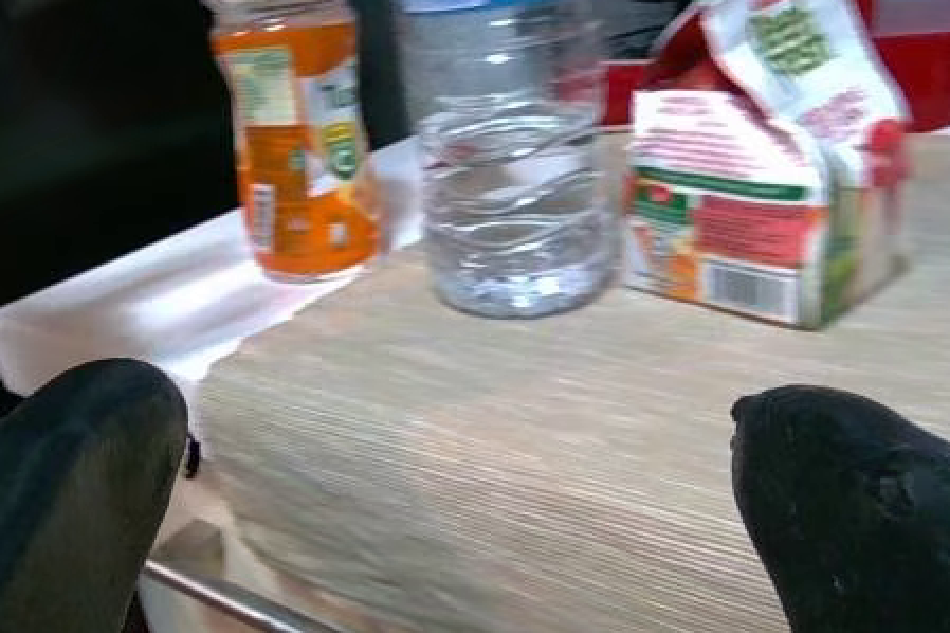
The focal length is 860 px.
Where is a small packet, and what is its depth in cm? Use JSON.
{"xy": [766, 151], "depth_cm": 24.6}
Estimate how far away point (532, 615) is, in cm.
21.9
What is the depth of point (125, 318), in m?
0.342
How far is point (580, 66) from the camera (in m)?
0.258
